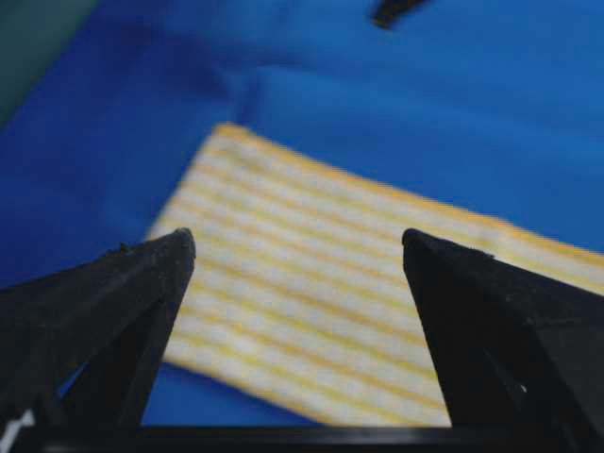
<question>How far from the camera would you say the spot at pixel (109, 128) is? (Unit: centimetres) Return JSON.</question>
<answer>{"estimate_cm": 36.7}</answer>
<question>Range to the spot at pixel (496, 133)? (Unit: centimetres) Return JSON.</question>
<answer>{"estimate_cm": 36.7}</answer>
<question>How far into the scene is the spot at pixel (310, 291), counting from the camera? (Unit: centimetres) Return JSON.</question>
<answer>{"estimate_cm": 31.2}</answer>
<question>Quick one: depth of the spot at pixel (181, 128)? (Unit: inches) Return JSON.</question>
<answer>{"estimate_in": 14.5}</answer>
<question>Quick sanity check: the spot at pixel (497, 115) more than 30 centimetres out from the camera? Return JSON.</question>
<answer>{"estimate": true}</answer>
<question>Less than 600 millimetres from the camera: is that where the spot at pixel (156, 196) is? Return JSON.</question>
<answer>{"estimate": true}</answer>
